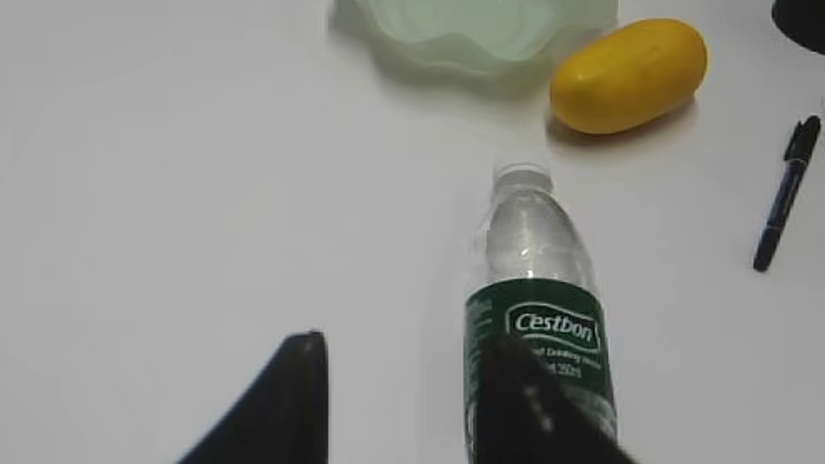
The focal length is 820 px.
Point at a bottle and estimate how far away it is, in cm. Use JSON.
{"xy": [534, 277], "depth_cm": 37.4}
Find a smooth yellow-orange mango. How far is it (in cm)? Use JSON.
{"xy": [640, 70], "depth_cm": 49.2}
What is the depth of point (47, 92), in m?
0.503
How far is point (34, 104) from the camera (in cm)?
49.4
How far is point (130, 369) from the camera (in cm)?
37.9
